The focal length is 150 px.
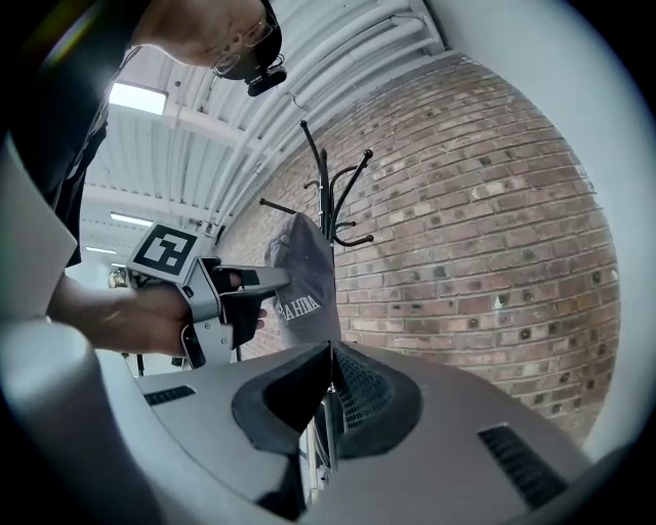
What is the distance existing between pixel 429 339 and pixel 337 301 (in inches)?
16.35

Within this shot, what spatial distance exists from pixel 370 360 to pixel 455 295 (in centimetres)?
50.2

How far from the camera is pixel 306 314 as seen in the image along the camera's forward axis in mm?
243

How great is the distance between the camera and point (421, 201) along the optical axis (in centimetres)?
51.1

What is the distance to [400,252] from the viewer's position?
1.809 feet

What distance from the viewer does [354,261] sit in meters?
0.68

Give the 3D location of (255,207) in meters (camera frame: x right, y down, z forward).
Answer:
(-0.875, -0.656, 1.651)

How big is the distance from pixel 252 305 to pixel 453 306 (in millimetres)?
550

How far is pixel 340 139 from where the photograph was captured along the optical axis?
0.86 metres

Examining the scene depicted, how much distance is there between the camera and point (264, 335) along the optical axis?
115.1 centimetres

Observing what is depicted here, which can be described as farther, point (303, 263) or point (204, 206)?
point (204, 206)

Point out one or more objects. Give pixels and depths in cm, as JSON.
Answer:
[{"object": "cap", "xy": [304, 272], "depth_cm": 25.6}]

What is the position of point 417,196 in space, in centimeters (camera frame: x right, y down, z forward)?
(33.6, -26.0, 52.4)

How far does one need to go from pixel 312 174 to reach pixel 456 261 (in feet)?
3.29

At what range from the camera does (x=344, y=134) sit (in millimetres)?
838

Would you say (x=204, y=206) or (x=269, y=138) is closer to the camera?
(x=269, y=138)

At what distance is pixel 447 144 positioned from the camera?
1.452 ft

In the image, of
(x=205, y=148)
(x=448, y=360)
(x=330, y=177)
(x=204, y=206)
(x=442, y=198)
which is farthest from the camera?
(x=204, y=206)
